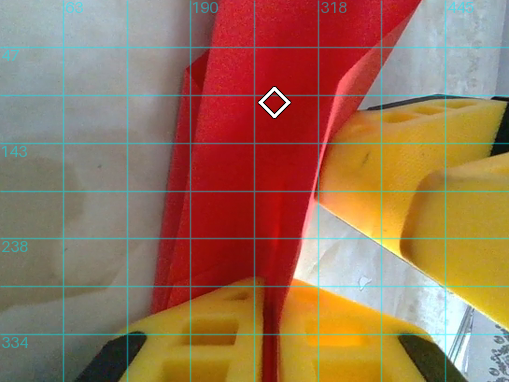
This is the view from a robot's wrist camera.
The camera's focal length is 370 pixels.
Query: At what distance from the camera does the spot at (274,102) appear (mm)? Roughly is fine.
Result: 88 millimetres
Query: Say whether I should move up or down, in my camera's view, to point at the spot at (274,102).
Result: up
